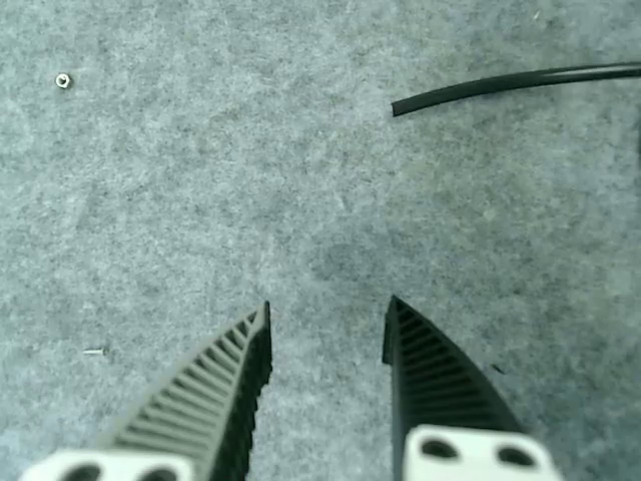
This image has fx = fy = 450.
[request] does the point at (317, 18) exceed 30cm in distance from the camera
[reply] no
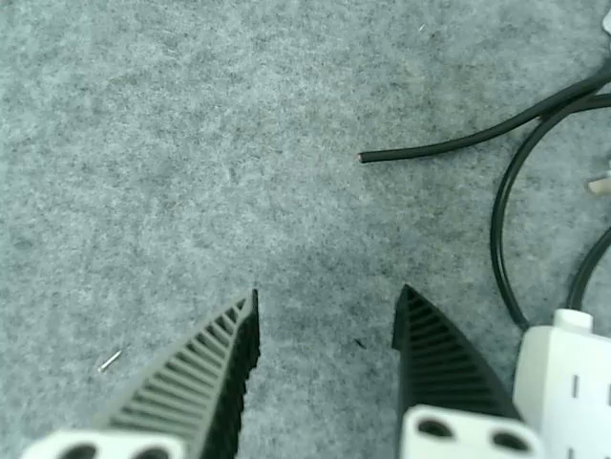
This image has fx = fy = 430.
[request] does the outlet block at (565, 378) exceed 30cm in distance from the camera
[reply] no
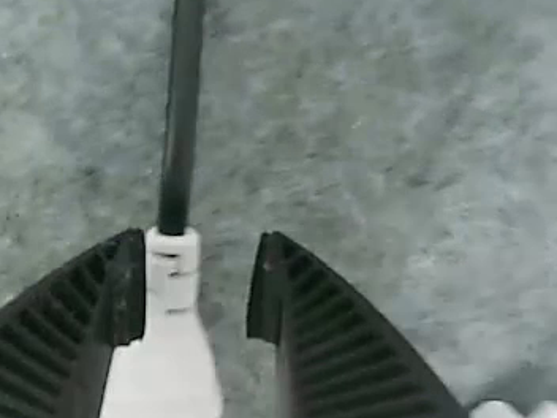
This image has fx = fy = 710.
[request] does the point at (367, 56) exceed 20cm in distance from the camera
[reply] no
